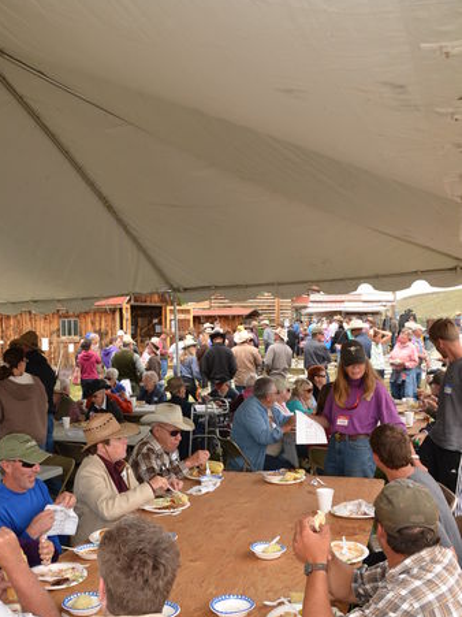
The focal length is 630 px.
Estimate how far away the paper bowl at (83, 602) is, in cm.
256.6
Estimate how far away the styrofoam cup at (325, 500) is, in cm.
365.6
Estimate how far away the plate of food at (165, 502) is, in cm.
406.2
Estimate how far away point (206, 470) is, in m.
4.90
